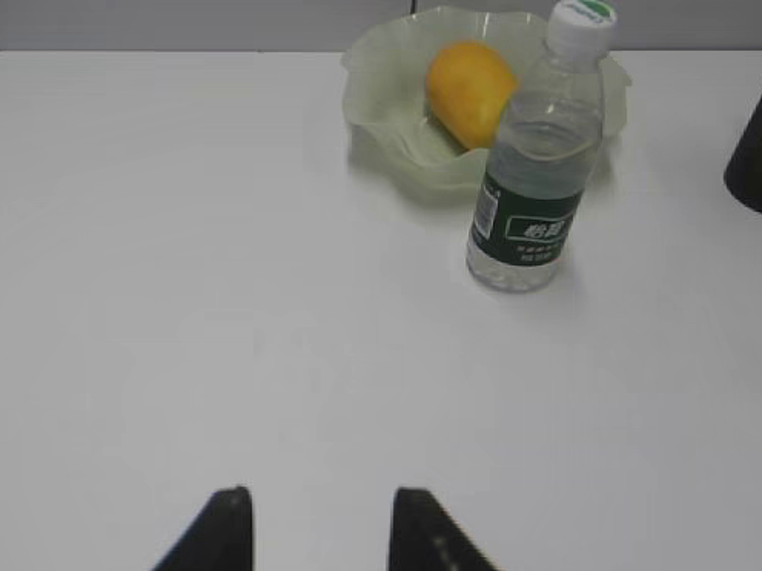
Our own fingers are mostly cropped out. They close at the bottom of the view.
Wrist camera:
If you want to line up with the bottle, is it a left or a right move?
right
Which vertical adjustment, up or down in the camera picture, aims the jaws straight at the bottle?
up
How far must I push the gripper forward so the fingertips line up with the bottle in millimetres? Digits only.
314
